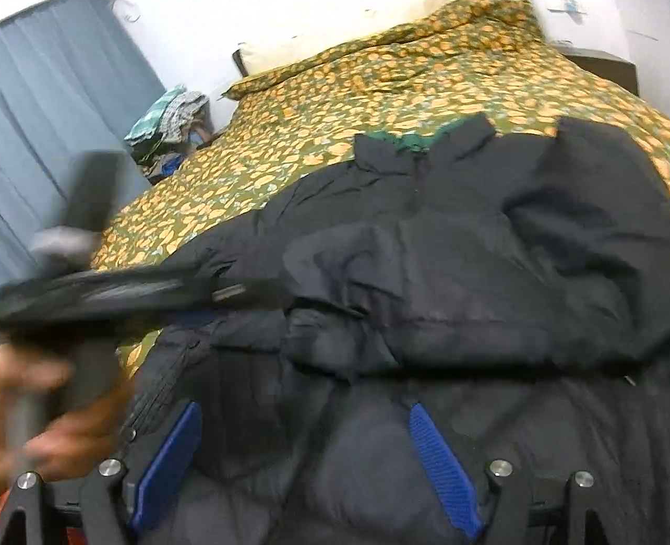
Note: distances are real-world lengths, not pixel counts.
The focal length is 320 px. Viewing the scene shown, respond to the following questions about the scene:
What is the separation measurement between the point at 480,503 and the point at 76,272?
17.5cm

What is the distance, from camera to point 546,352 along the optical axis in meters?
0.14

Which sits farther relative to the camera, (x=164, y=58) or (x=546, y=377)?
(x=164, y=58)

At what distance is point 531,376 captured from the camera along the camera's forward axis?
0.462 feet

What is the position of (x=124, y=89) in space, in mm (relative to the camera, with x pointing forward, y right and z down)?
(1721, -1490, -1441)

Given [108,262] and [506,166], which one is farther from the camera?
[108,262]

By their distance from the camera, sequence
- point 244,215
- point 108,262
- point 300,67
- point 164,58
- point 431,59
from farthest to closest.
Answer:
point 164,58 → point 300,67 → point 431,59 → point 108,262 → point 244,215

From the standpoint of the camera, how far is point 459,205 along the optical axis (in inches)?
11.50

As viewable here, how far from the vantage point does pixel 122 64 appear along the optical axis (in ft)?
5.40

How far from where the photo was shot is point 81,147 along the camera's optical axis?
1448 millimetres

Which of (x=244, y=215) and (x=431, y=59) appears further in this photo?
(x=431, y=59)

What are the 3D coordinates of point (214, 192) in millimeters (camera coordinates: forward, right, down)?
(763, -303, -212)

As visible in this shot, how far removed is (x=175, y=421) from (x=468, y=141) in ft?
1.39

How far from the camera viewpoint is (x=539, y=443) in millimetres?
112

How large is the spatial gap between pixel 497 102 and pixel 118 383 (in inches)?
29.68

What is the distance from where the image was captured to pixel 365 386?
177 mm

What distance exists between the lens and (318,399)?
0.18m

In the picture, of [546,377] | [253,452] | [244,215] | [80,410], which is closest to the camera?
[80,410]

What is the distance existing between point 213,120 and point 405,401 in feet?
8.58

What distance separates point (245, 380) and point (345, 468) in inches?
4.33

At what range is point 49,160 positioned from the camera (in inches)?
49.48

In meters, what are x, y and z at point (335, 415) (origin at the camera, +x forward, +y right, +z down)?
(0.167, 0.001, 0.079)

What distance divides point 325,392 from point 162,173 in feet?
7.23
